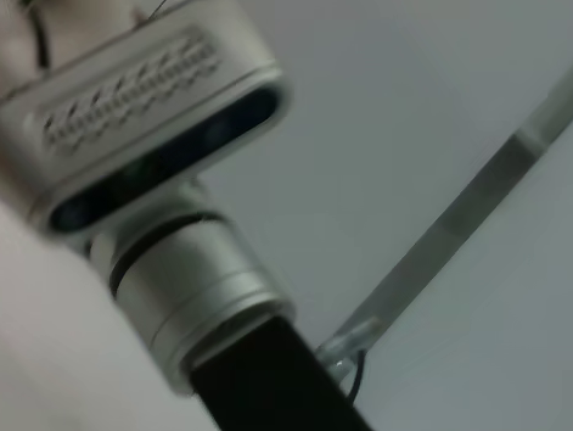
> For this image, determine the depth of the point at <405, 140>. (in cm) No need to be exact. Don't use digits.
Eighty-six centimetres.
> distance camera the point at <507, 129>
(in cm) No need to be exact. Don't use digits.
Eighty-six centimetres.
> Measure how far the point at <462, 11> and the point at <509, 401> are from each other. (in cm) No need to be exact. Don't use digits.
Forty-four centimetres.
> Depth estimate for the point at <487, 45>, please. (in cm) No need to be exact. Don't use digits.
Eighty-four centimetres.
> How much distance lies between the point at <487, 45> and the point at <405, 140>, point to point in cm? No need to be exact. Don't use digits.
Fourteen centimetres.
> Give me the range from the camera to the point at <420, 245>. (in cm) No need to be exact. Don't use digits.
Eighty-eight centimetres.
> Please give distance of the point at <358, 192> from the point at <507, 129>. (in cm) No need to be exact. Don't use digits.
Nineteen centimetres.
